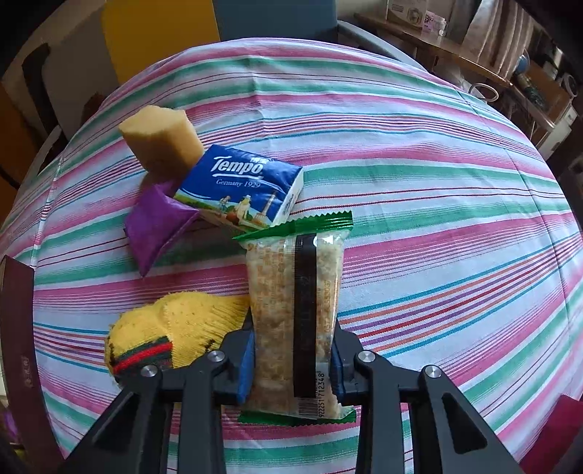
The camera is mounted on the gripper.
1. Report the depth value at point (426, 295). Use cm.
about 12.3 centimetres
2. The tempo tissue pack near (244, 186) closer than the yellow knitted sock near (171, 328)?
no
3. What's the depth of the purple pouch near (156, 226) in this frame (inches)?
about 4.7 inches
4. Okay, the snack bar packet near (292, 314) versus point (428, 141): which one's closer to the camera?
the snack bar packet near (292, 314)
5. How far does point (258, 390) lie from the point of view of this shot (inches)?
about 3.4 inches
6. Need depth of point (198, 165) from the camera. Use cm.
about 14.0 centimetres
